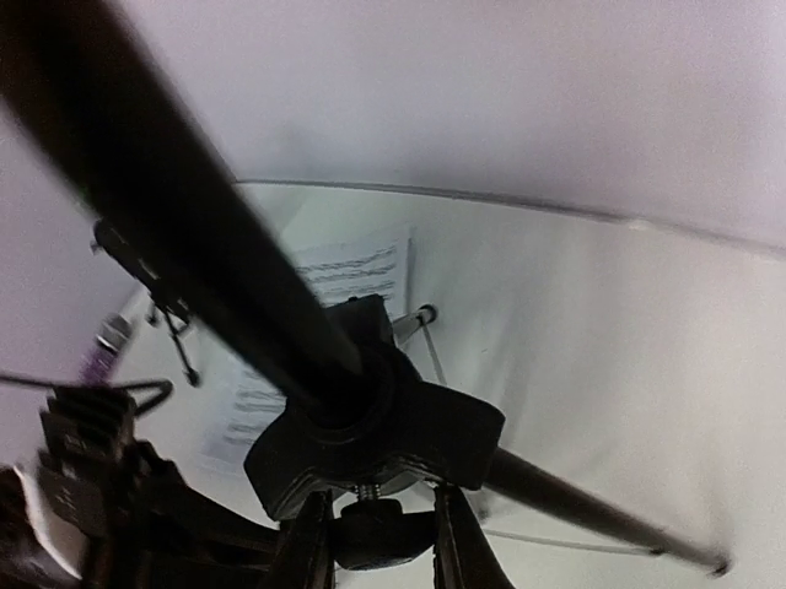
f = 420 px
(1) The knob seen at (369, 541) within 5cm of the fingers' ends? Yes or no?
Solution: Yes
